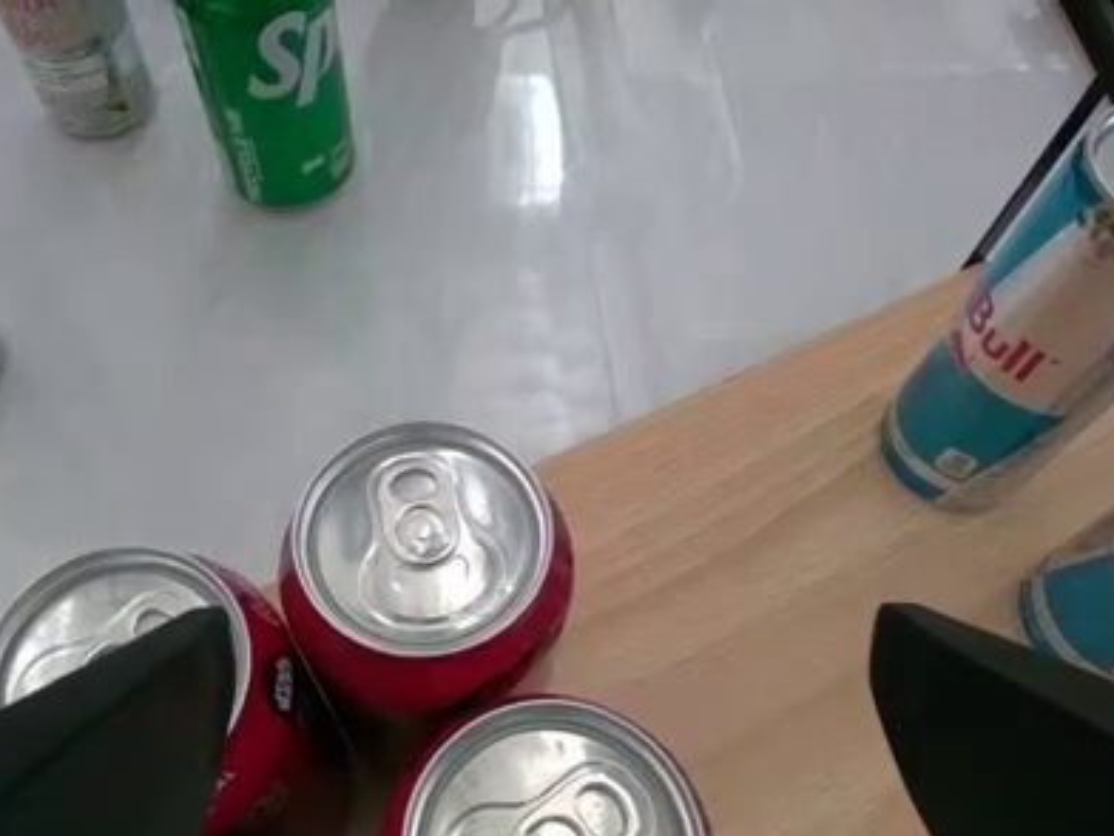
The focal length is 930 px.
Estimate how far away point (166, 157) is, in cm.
47.1
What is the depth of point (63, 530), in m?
0.38
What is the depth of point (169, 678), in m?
0.09
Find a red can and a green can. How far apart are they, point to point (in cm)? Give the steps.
Red can: pixel (430, 541), depth ≈ 19.1 cm
Green can: pixel (265, 61), depth ≈ 37.1 cm
Offset in the image plane ≈ 20.2 cm
Depth offset = 37.1 - 19.1 = 18.0 cm
Distance = √(offset in the image plane² + depth offset²) = √(20.2² + 18.0²) = 27.1 cm
